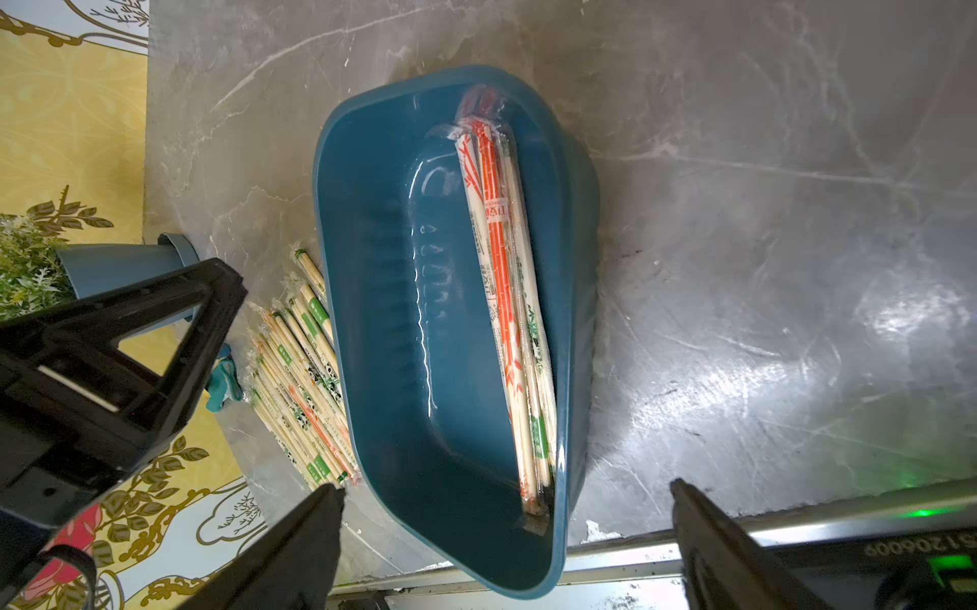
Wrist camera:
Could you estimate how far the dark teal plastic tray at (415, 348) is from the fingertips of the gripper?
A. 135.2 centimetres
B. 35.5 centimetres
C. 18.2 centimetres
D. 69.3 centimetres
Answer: C
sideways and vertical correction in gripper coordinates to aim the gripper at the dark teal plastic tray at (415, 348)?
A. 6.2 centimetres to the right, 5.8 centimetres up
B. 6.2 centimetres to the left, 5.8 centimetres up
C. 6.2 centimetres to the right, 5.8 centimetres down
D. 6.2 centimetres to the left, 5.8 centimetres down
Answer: D
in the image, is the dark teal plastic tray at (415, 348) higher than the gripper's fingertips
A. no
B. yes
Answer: B
